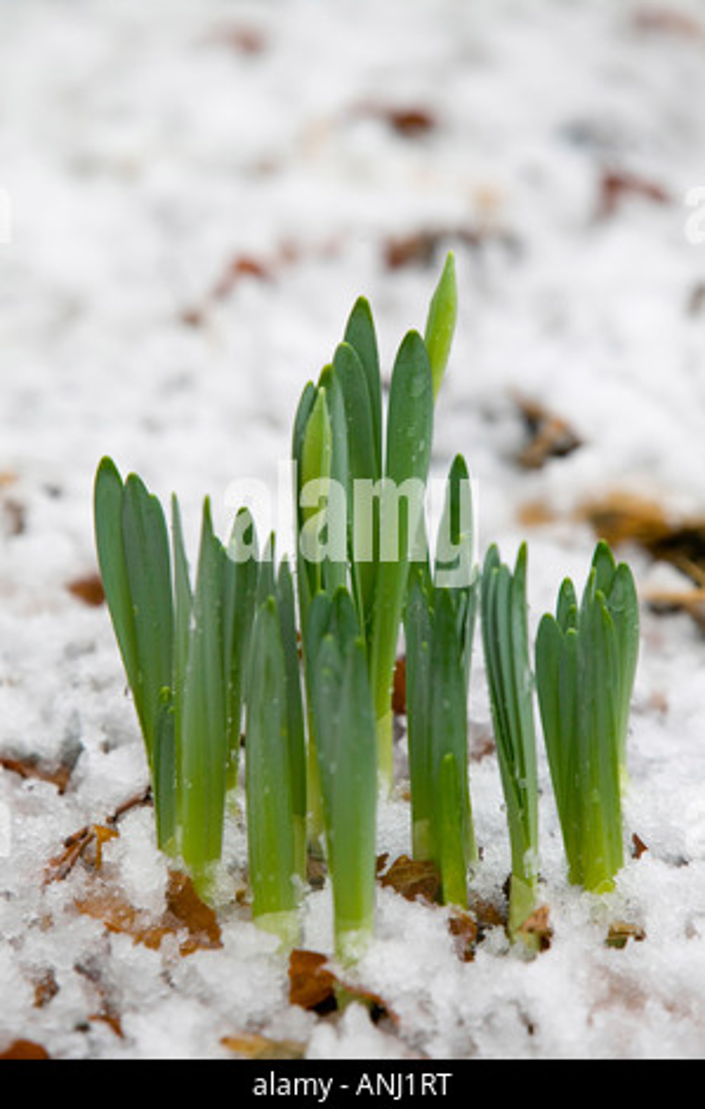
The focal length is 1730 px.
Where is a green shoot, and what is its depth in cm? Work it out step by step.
Pixel: (369, 482)
Edges: (383, 784), (449, 256)
Size in the image = √((449 − 383)² + (784 − 256)²) = 532 px
Actual size ≈ 14.2 cm
Distance from the camera = focal length × actual size ÷ size in the image = 1730 × 14.2 ÷ 532 = 46.2 cm
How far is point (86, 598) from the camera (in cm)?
60.9
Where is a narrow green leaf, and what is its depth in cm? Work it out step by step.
Pixel: (399, 522)
Edges: (385, 782), (413, 333)
Size in the image = √((413 − 385)² + (782 − 333)²) = 450 px
Actual size ≈ 12.0 cm
Distance from the camera = focal length × actual size ÷ size in the image = 1730 × 12.0 ÷ 450 = 46.1 cm
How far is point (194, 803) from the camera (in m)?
0.452
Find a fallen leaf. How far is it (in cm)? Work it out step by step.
Pixel: (161, 926)
Edges: (76, 904), (218, 928)
Size in the image = √((218 − 76)² + (928 − 904)²) = 144 px
Actual size ≈ 3.7 cm
Distance from the camera = focal length × actual size ÷ size in the image = 1730 × 3.7 ÷ 144 = 44.5 cm
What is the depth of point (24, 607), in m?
0.601
